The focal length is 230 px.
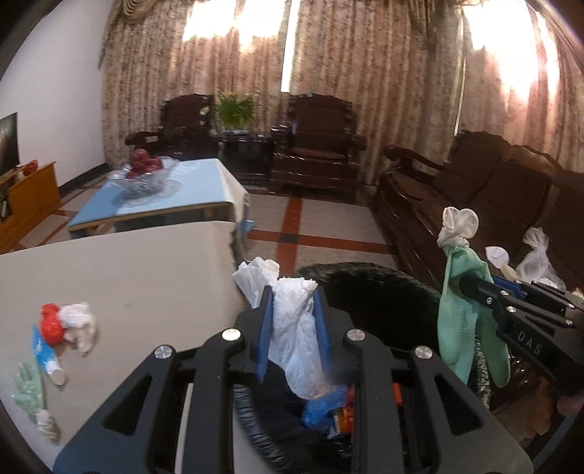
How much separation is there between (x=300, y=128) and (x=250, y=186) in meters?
0.848

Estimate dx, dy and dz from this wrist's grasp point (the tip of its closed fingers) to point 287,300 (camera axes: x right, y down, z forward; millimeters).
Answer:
(-3, -3, -19)

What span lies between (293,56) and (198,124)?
54.18 inches

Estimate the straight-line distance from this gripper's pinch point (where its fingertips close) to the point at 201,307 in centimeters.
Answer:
21.3

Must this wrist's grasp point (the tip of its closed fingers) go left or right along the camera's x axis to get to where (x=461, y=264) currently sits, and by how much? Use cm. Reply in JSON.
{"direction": "right", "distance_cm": 13.3}

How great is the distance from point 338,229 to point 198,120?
2054 mm

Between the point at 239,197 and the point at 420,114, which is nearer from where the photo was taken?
the point at 239,197

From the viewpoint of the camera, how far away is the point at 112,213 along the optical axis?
0.492m

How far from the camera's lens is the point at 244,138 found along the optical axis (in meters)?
1.956

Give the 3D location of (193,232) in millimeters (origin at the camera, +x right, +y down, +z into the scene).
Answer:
(-214, -14, 446)

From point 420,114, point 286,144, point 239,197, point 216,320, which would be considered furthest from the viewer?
point 420,114

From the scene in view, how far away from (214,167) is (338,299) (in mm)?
800

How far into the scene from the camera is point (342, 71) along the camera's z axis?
6.628 ft

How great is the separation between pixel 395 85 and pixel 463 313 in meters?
2.885

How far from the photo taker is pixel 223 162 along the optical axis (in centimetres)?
230.1

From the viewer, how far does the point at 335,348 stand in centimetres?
7.3

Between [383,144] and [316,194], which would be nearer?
[316,194]

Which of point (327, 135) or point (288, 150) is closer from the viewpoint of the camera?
point (288, 150)

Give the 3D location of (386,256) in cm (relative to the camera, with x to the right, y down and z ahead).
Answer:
(58.3, 10.7, 132.6)

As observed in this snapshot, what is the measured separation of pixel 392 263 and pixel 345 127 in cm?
164.9

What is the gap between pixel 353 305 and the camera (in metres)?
0.354

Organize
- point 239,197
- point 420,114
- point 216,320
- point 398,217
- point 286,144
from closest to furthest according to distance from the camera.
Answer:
1. point 216,320
2. point 239,197
3. point 398,217
4. point 286,144
5. point 420,114

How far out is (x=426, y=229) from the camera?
0.948 m

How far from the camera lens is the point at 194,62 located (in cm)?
196.3

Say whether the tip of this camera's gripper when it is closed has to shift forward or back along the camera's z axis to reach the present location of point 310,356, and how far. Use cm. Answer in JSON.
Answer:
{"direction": "back", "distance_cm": 4.1}

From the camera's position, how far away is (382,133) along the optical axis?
2.337m

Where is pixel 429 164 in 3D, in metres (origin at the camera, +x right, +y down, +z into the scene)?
(1.120, -0.618, 1.533)
